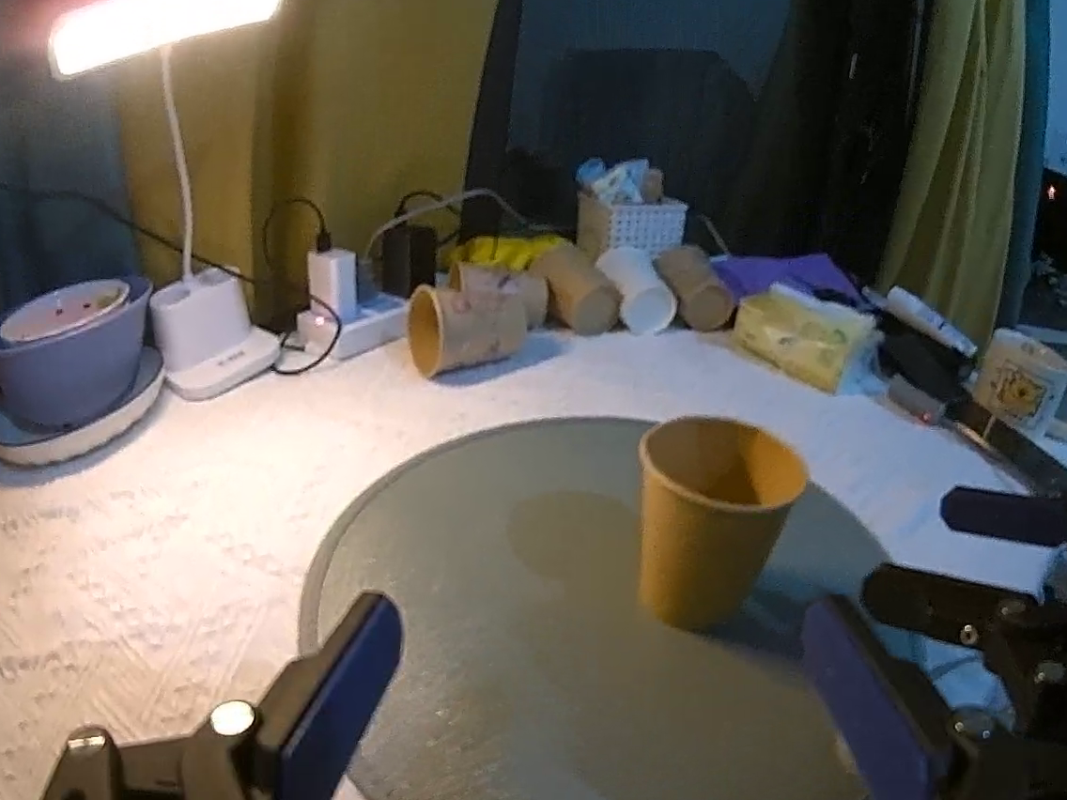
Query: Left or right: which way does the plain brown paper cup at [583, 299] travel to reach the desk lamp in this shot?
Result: left
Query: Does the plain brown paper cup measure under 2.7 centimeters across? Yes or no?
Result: no
